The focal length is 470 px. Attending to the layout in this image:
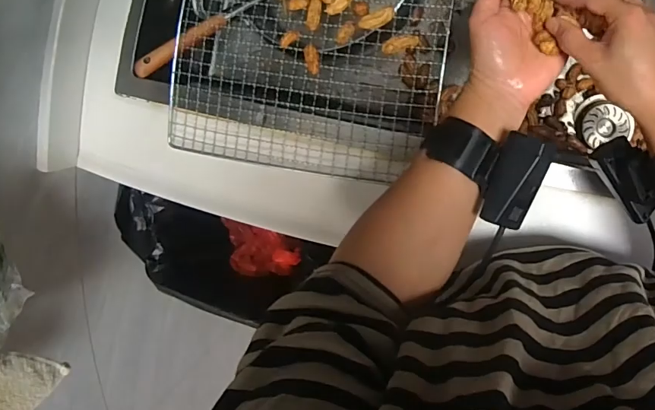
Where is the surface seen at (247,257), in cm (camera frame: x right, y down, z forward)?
(-12.1, 7.7, 68.4)

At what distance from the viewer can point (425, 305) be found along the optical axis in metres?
0.319

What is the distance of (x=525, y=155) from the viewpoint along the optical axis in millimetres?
302

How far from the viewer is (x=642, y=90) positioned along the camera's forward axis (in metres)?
0.260

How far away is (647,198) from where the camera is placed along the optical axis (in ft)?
0.973

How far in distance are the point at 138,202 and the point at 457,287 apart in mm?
506

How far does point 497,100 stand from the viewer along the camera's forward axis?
0.334 m

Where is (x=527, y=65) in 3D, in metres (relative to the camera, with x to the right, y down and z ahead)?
(0.155, -0.110, 0.332)

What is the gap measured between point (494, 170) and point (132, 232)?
0.583 meters

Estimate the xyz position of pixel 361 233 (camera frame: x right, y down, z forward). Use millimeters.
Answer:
(24, 20, 342)

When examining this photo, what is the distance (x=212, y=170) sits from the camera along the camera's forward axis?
496 millimetres

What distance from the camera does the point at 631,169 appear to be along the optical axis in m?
0.292

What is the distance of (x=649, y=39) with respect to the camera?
0.256 m

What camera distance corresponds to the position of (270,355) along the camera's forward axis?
267mm
